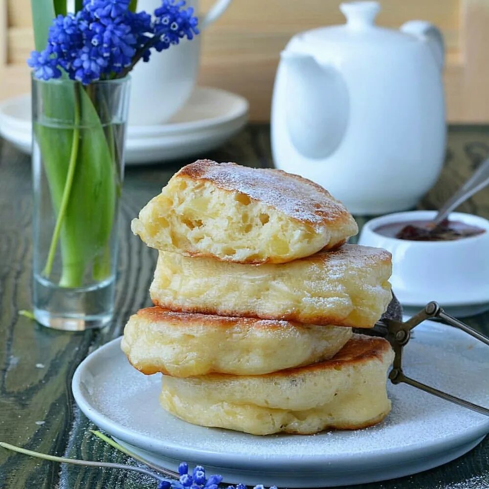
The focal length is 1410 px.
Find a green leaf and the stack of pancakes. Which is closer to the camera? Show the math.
Green leaf: at (84, 187), depth ≈ 60.6 cm
Stack of pancakes: at (260, 304), depth ≈ 47.5 cm
Depths: 47.5 < 60.6
Closer: stack of pancakes
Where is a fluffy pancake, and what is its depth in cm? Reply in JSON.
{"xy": [280, 287], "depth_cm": 47.2}
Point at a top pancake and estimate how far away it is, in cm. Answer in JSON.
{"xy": [243, 214], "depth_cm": 47.5}
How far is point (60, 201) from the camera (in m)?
0.608
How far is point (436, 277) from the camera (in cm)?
62.8
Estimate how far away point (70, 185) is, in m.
0.604
